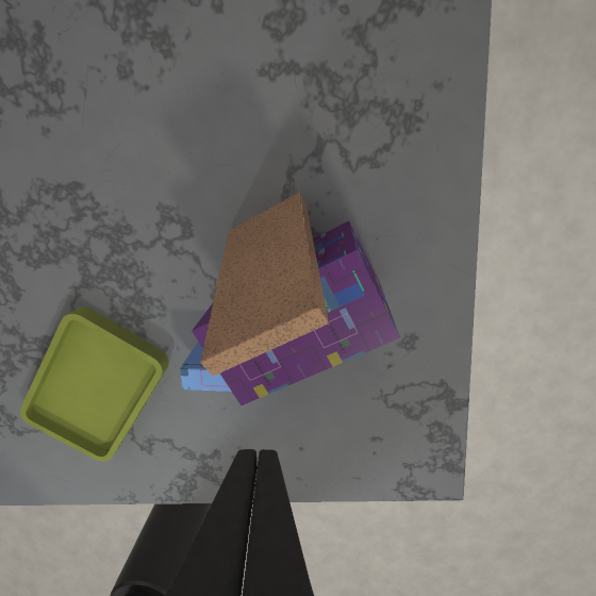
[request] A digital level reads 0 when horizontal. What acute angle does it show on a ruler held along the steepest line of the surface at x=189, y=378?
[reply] Around 0 degrees.
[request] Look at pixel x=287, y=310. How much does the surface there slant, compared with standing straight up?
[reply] Around 15 degrees.
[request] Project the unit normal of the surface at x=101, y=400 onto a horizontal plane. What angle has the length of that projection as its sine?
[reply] Around 0 degrees.
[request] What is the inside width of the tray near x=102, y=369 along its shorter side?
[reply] Around 9.6 cm.
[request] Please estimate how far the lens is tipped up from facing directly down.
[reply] Around 21 degrees.
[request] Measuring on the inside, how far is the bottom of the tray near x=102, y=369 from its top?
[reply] Around 1.2 cm.
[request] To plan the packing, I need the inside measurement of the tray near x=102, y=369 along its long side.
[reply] Around 14.1 cm.
